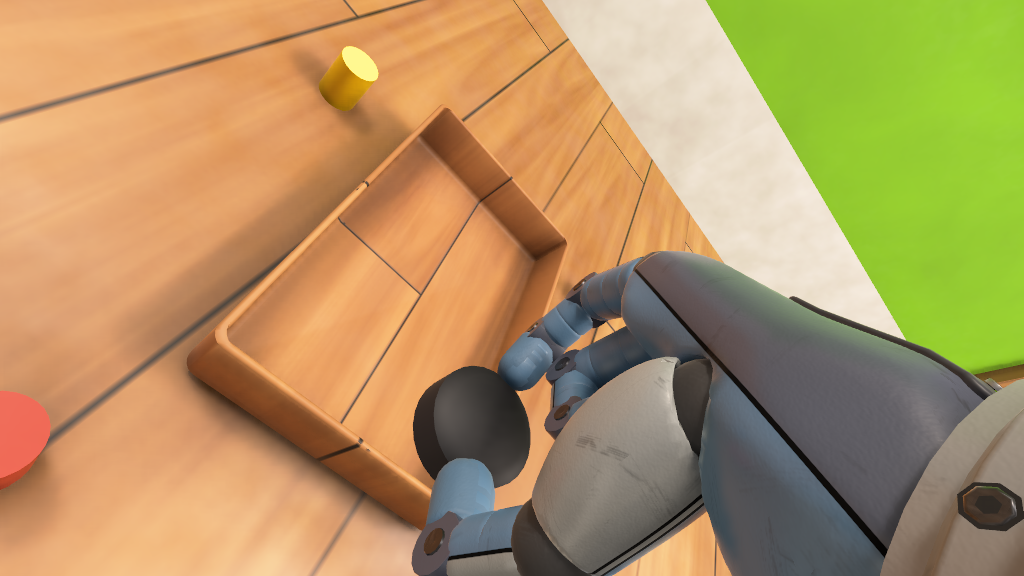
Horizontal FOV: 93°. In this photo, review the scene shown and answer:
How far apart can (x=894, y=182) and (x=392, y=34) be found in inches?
68.94

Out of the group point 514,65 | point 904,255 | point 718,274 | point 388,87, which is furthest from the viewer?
point 904,255

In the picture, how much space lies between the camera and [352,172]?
1.144 feet

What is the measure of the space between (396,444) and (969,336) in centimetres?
227.8

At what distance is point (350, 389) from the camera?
279 millimetres

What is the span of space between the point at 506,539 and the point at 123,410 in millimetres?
199

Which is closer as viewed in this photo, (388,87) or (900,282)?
(388,87)

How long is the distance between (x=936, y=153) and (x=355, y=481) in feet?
6.283

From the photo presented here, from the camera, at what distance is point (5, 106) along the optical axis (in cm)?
21.9

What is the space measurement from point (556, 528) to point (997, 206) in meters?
2.090

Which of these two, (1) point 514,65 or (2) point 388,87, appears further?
(1) point 514,65

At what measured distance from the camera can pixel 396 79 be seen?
0.425 metres

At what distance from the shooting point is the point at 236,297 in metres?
0.258

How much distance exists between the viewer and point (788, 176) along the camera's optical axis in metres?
1.671

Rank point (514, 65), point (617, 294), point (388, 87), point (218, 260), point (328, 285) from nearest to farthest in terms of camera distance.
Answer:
point (617, 294)
point (218, 260)
point (328, 285)
point (388, 87)
point (514, 65)

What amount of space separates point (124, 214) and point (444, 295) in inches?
7.46

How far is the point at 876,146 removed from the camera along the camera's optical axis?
153.3cm

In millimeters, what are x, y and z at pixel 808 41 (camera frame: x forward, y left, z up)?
(1439, -870, 723)

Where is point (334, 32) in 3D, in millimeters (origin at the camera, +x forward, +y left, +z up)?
(392, 142, 204)

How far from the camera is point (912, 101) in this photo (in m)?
1.437

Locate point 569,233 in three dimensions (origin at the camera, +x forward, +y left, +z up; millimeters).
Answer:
(538, -63, 60)

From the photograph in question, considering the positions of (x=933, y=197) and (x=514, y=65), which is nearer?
(x=514, y=65)

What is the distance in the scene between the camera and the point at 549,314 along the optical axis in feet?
0.526
